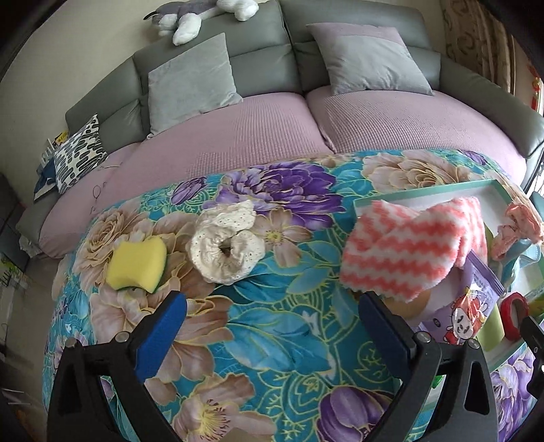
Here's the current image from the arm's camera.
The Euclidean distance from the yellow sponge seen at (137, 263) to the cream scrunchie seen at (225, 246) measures 13 cm.
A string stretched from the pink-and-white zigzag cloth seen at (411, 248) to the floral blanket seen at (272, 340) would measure 15 cm.
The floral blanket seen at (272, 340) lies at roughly 18 cm from the camera.
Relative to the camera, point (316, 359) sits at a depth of 16 cm.
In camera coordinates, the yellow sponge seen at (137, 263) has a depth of 23 cm.
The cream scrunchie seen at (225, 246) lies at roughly 24 cm from the camera.
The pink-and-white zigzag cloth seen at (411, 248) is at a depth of 14 cm.
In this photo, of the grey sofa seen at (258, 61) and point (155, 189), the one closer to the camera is point (155, 189).
